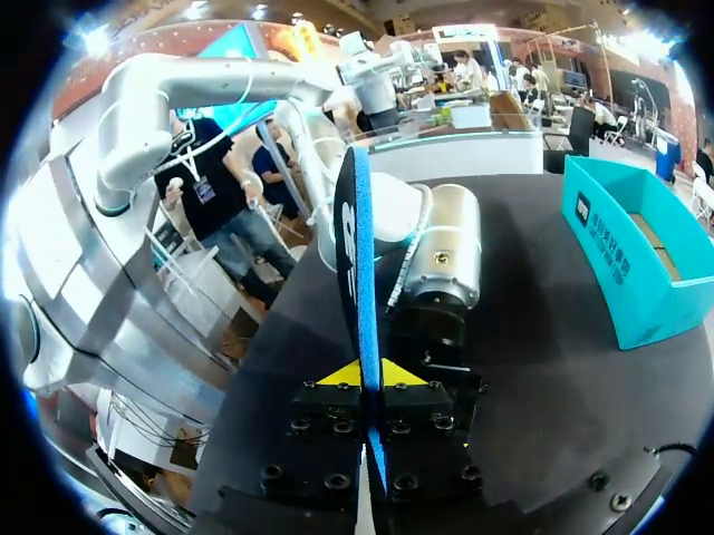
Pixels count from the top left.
Depth-wise, of the spot at (455, 292) and the spot at (336, 318), the nearer is the spot at (455, 292).
From the viewpoint of this photo, the spot at (275, 434) is 26.5 centimetres away.
Seen from the camera, the spot at (261, 292) lies at a depth of 139.9 centimetres.
The spot at (275, 172) is at a depth of 186.6 centimetres.
The estimated depth of the spot at (453, 243) from the camera is 27.2 centimetres.
From where the picture was taken, the spot at (521, 400) is about 21.0 centimetres away.
In the real scene, the spot at (275, 434) and the spot at (453, 243) are separated by 36.5 centimetres, point to point.
